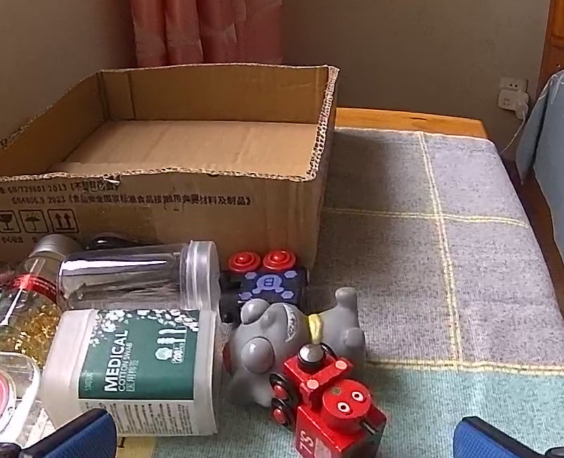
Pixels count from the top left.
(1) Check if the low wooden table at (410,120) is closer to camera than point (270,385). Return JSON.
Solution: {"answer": false}
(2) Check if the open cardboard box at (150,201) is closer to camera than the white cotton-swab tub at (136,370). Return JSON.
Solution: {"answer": false}
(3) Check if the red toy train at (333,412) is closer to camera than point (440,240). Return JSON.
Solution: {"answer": true}
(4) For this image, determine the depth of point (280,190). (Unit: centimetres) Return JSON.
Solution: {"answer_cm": 29.8}
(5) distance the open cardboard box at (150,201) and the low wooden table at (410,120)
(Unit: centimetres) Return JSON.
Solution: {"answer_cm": 34.8}
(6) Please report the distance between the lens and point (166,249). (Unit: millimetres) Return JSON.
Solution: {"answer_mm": 293}
